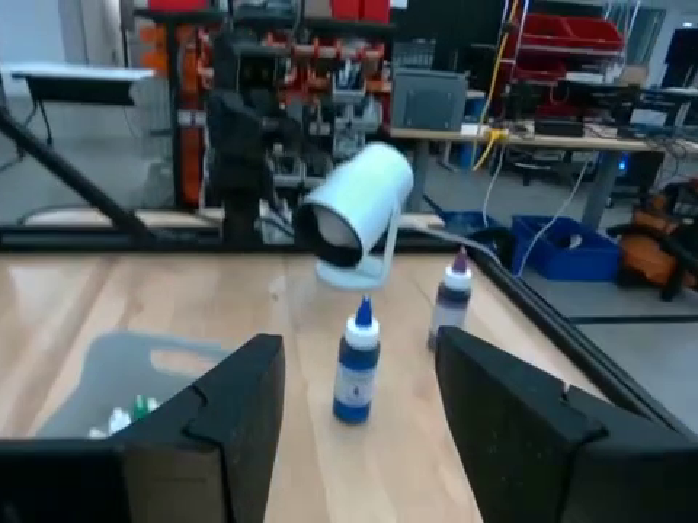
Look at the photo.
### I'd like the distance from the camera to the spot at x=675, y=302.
It's about 2341 mm away.

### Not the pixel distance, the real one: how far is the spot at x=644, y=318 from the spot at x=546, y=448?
The distance is about 2466 mm.

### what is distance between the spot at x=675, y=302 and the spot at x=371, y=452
The distance is about 2497 mm.

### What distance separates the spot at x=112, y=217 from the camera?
I'd estimate 614 mm.

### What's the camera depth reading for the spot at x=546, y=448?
67 mm.

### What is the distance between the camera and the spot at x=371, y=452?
It's 371 mm away.

